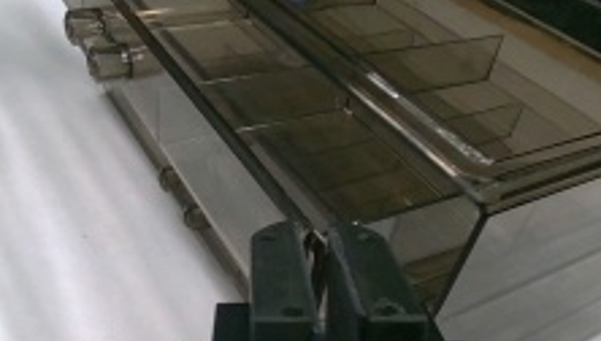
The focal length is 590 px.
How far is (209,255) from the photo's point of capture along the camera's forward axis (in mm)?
233

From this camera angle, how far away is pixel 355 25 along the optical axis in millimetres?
306

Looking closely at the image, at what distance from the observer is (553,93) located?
0.795ft

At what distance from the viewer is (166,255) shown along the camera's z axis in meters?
0.229

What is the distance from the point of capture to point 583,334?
218mm

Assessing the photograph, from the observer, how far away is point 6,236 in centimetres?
22.3

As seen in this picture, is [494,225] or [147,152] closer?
[494,225]

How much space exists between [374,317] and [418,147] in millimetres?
49

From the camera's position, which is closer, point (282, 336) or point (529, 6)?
point (282, 336)

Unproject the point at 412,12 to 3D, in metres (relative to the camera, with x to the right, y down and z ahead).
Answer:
(0.054, -0.076, 0.298)

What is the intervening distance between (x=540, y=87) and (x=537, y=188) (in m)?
0.137

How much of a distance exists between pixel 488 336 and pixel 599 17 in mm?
131

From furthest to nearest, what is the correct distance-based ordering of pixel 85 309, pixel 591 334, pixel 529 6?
pixel 529 6, pixel 591 334, pixel 85 309

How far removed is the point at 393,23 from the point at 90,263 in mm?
187

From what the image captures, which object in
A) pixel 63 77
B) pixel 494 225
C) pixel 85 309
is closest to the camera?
pixel 494 225

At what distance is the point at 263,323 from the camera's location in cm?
7.5

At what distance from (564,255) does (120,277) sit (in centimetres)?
15.0

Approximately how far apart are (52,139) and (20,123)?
2.2 cm

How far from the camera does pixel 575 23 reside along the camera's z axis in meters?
0.232

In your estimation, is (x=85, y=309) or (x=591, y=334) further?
(x=591, y=334)

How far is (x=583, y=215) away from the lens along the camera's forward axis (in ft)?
0.466

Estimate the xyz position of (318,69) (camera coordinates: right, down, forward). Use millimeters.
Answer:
(4, -24, 143)

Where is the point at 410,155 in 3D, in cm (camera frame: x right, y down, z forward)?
(2.0, -0.3, 11.3)
